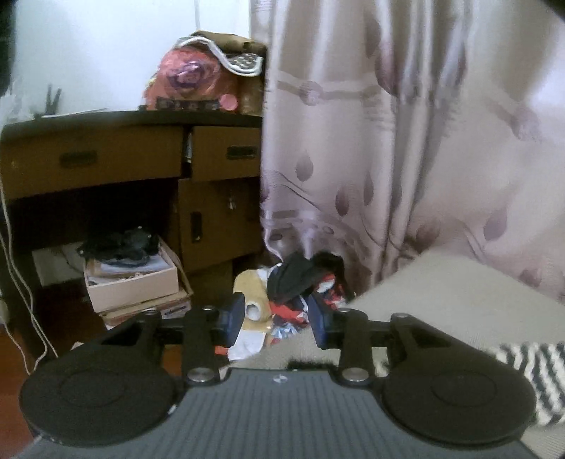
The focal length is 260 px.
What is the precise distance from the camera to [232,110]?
2.324 feet

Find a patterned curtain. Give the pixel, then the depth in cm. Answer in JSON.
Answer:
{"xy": [406, 159], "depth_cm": 49.4}

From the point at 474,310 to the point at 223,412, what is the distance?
1.236ft

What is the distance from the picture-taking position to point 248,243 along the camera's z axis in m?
0.860

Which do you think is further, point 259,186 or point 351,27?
point 259,186

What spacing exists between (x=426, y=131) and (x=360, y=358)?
52.9 centimetres

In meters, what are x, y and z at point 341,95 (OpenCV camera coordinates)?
(0.165, -0.378, 0.627)

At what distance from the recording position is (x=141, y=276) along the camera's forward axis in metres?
0.667

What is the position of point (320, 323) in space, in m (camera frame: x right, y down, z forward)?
(0.017, 0.037, 0.106)

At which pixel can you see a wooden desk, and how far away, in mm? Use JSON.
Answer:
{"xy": [134, 159], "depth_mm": 534}

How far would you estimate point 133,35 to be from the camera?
689mm

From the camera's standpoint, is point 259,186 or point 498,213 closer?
point 498,213

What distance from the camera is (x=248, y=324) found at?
0.703 m

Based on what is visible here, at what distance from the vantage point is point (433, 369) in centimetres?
5.4

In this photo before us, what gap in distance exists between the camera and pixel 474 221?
46.1cm

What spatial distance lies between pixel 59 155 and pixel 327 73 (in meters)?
0.718

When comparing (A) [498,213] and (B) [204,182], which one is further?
(B) [204,182]

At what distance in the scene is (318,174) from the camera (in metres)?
0.759

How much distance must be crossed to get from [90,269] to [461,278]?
0.916 meters
